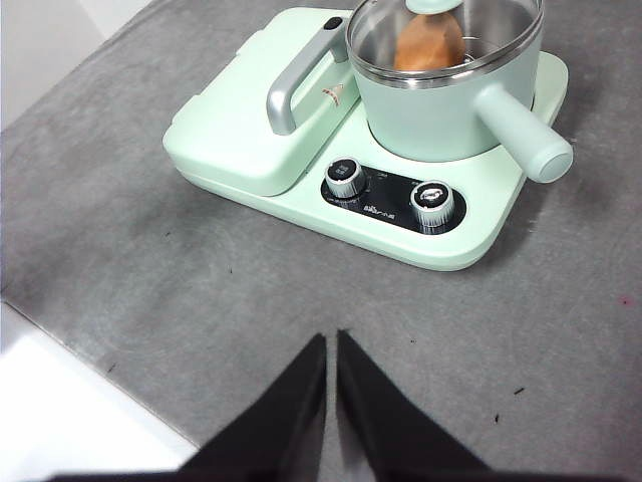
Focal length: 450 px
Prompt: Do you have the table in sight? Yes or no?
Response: Yes.

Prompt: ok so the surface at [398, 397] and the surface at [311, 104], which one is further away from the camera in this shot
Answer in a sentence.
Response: The surface at [311, 104] is the farther one.

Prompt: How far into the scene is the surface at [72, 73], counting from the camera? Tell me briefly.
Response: 32.8 inches, roughly.

